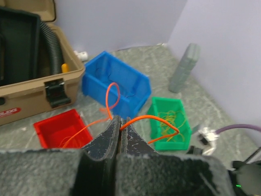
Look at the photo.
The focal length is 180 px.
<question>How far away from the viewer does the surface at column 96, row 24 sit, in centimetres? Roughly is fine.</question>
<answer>The distance between the lens and the surface at column 96, row 24 is 72 cm.</answer>
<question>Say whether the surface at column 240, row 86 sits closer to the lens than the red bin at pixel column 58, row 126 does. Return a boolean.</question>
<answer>false</answer>
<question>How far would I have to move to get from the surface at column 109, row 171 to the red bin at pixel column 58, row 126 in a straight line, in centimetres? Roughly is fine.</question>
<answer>The distance of the surface at column 109, row 171 from the red bin at pixel column 58, row 126 is about 53 cm.</answer>
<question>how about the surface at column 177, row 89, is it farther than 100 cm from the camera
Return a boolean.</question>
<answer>false</answer>
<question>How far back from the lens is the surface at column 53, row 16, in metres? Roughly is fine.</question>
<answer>From the lens, the surface at column 53, row 16 is about 0.58 m away.</answer>
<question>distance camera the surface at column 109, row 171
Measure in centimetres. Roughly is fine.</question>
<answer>Seen from the camera, the surface at column 109, row 171 lies at a depth of 5 cm.</answer>
